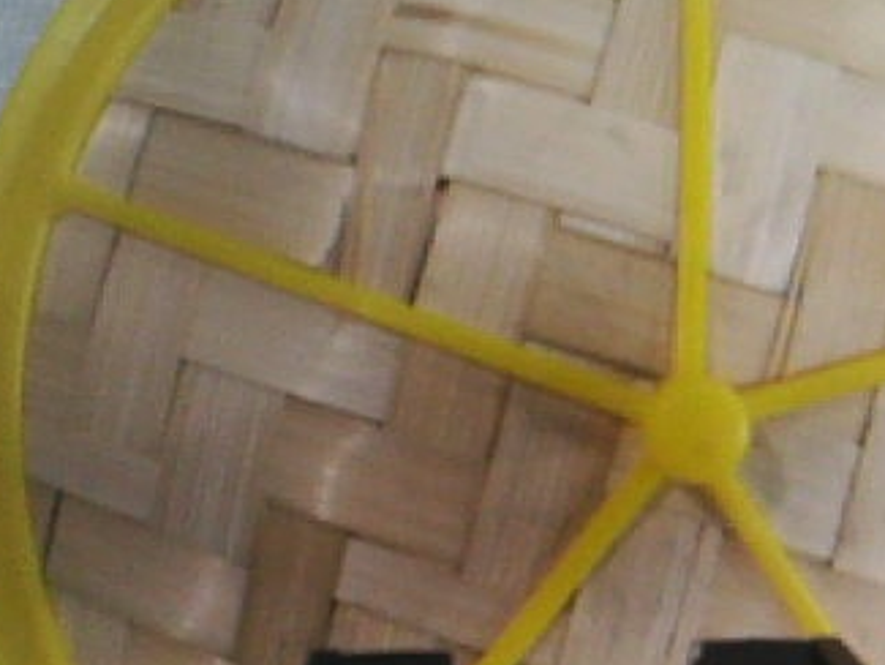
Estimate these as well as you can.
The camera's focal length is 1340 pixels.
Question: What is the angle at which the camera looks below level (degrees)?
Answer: 86°

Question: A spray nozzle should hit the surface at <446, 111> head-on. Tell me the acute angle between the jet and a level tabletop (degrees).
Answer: 77°

